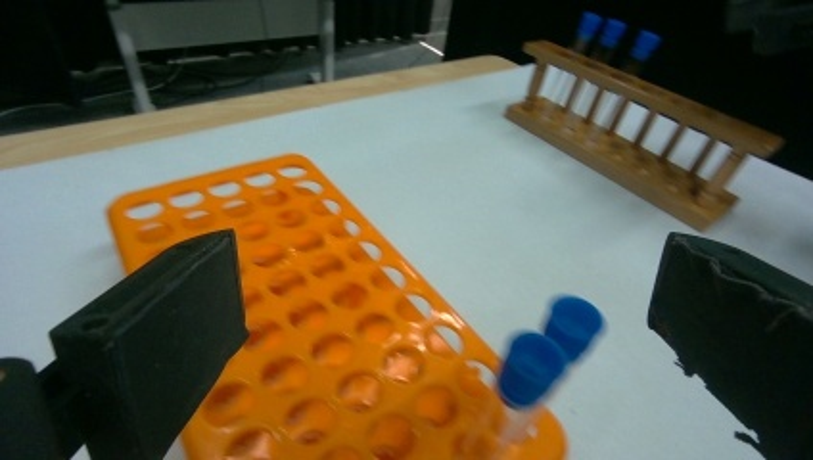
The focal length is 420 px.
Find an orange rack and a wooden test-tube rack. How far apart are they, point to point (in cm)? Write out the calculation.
Orange rack: pixel (357, 378), depth ≈ 17.4 cm
Wooden test-tube rack: pixel (693, 196), depth ≈ 38.2 cm
Offset in the image plane ≈ 30.0 cm
Depth offset = 38.2 − 17.4 = 20.8 cm
Straight-line distance = √(offset in the image plane² + depth offset²) = √(30.0² + 20.8²) = 36.5 cm
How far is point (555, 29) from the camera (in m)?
1.14
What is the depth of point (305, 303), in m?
0.20
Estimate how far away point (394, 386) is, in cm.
17.2
